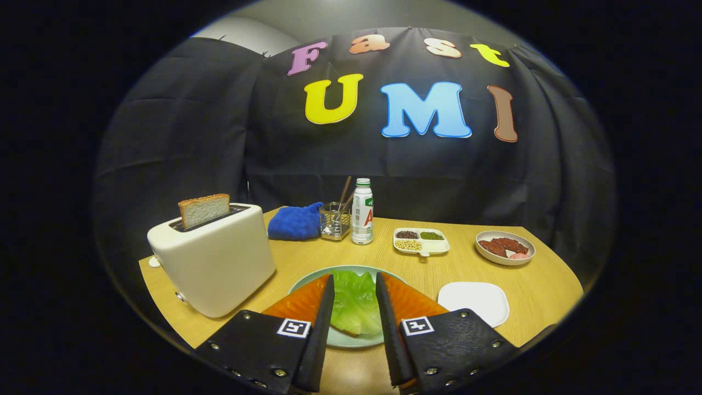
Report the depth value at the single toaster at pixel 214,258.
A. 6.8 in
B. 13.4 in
A
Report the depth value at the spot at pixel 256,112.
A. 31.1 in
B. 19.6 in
A
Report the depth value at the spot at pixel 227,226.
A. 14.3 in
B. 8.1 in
B
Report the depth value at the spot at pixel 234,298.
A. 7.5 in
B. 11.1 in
A
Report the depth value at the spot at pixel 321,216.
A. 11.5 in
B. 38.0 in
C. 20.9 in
C
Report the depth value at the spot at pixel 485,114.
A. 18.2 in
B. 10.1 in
A
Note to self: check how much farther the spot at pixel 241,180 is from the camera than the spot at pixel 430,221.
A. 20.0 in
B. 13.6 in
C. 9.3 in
C
